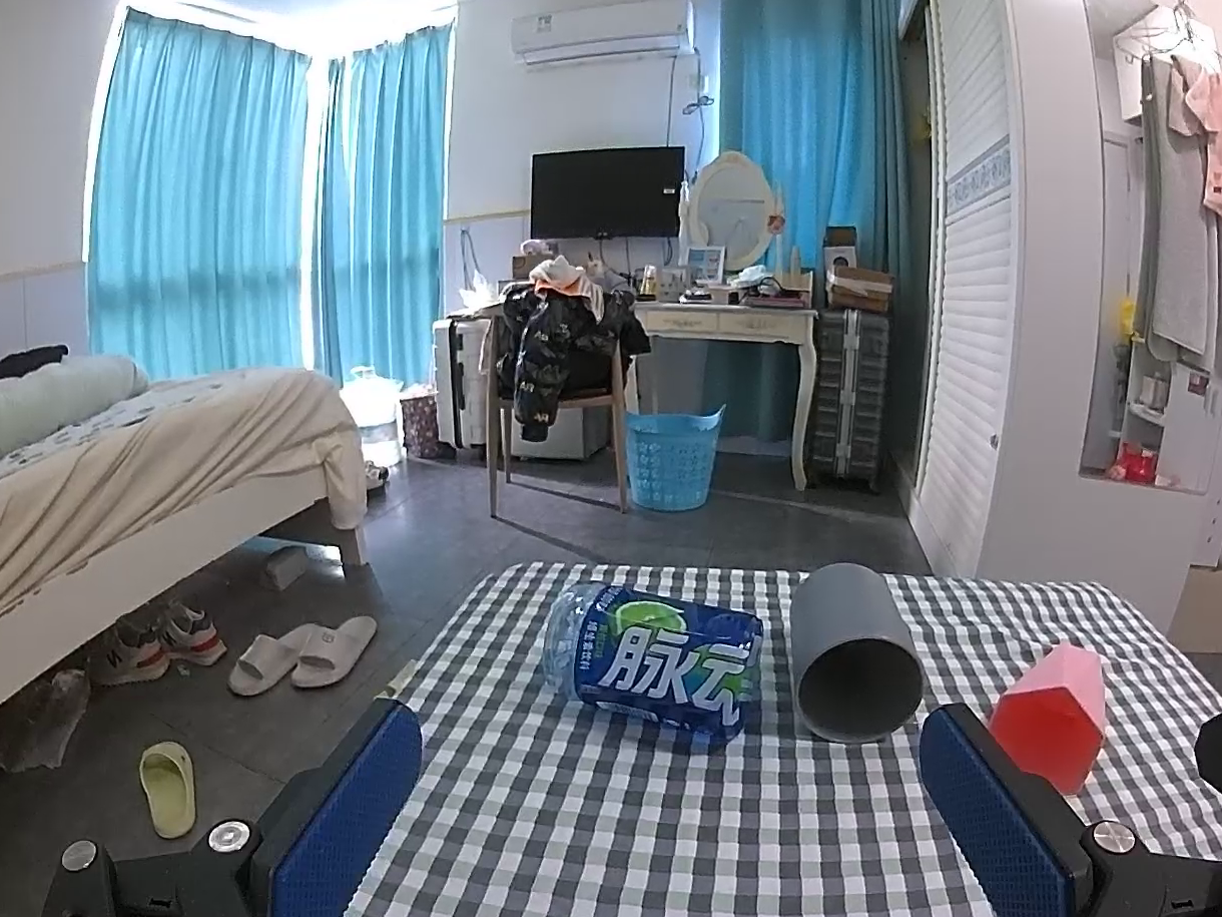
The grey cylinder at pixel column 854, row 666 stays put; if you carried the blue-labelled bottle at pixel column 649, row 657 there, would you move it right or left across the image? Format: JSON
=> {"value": "right"}
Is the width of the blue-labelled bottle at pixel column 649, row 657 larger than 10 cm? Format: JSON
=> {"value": false}
